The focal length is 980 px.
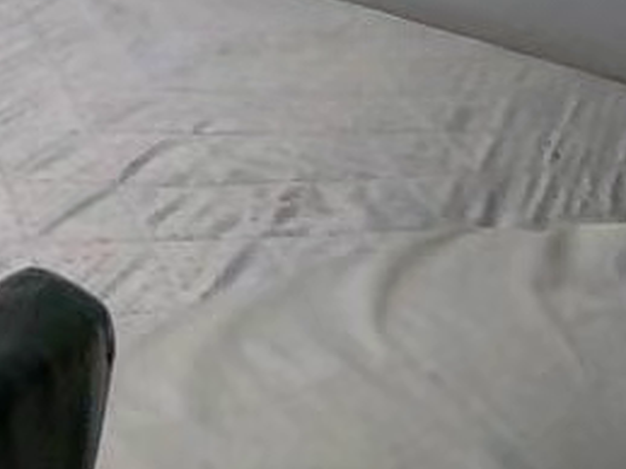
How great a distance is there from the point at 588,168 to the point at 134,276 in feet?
1.694

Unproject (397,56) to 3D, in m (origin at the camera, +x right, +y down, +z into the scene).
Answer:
(0.103, -0.213, 1.213)

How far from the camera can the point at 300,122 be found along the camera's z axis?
1010mm

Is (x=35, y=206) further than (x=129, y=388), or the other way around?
(x=35, y=206)

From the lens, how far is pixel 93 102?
96.9 centimetres

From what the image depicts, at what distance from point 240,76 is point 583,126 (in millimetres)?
386

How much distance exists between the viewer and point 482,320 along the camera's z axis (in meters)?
0.482

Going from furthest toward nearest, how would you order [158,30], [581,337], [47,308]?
[158,30] → [581,337] → [47,308]

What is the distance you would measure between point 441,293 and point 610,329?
0.089 metres

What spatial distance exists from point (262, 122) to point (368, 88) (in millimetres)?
172

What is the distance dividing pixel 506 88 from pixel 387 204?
1.195ft

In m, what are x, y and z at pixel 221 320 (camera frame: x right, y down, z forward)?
(-0.042, 0.040, 0.462)

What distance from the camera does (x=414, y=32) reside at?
1298mm

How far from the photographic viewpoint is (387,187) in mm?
918

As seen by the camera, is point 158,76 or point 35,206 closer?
point 35,206

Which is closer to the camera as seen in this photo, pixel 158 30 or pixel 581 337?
pixel 581 337

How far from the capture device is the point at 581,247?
0.604 metres

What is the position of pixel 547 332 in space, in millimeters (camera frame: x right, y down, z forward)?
(116, 49, 485)

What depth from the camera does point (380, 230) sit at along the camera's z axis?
2.791 ft

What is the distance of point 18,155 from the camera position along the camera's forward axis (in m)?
0.855

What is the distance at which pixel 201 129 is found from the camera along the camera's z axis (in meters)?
0.957

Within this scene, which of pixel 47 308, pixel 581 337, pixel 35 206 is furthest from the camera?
pixel 35 206

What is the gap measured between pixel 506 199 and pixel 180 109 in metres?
0.328
